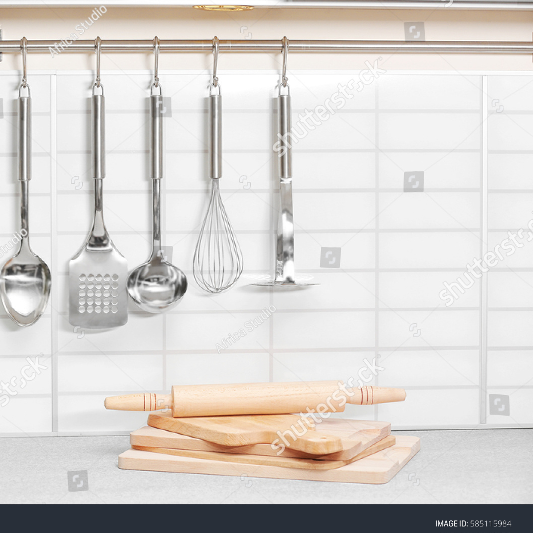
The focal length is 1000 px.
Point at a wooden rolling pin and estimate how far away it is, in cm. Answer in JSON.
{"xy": [255, 399], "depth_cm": 131.1}
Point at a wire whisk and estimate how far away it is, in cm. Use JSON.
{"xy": [214, 222], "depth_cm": 143.0}
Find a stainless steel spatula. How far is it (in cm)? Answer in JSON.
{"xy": [97, 251], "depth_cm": 140.7}
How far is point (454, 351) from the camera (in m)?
1.45
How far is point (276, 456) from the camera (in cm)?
122.4
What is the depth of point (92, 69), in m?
1.42
